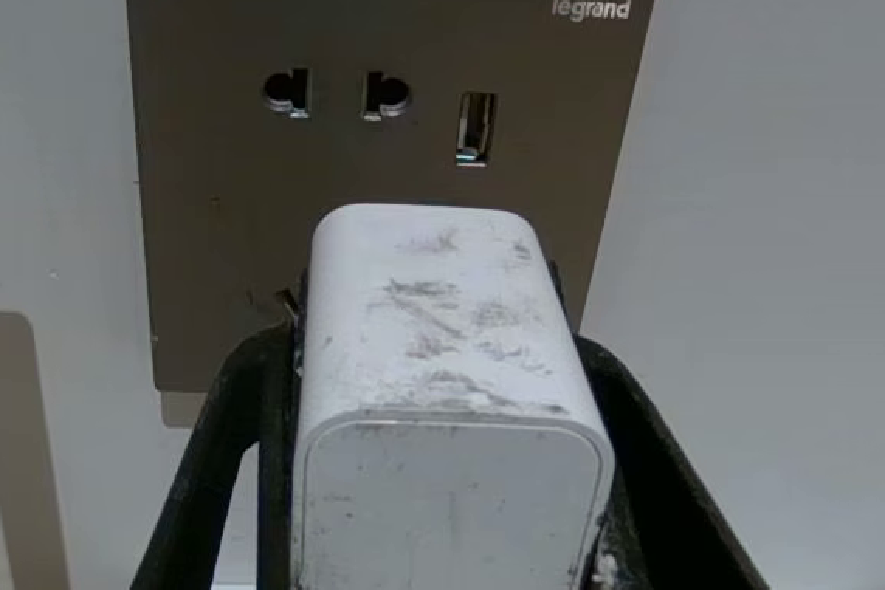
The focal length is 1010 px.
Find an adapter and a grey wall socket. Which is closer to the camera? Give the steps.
Adapter: at (448, 514), depth ≈ 9.9 cm
Grey wall socket: at (332, 37), depth ≈ 16.4 cm
Depths: 9.9 < 16.4
Closer to the camera: adapter
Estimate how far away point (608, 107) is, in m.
0.172
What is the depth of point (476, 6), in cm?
16.2
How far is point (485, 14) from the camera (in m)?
0.163
